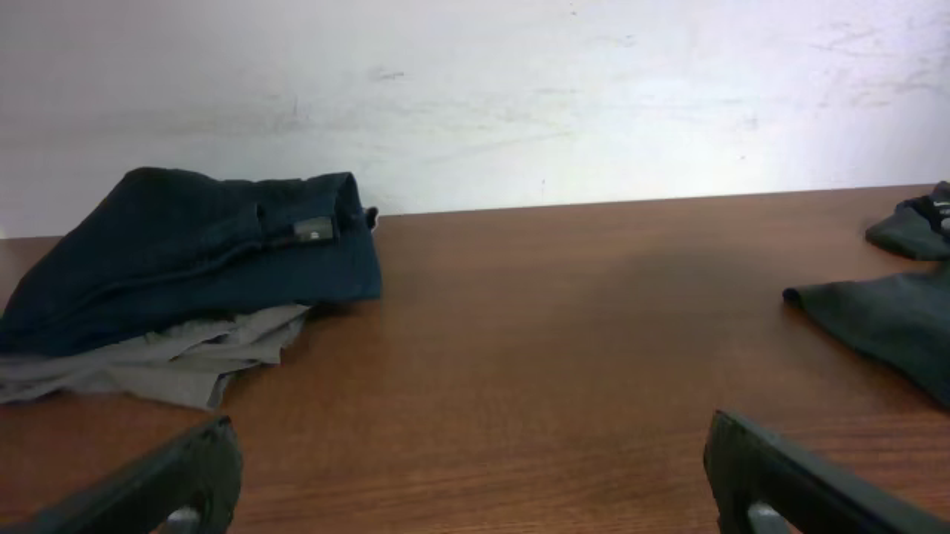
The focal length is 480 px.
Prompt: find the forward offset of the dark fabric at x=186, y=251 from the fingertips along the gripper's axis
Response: 26.2 cm

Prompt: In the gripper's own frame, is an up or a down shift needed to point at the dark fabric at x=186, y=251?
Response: down

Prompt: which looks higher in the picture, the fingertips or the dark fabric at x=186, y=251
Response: the dark fabric at x=186, y=251

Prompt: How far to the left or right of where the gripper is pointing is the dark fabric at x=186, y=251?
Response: 22.1 cm to the left

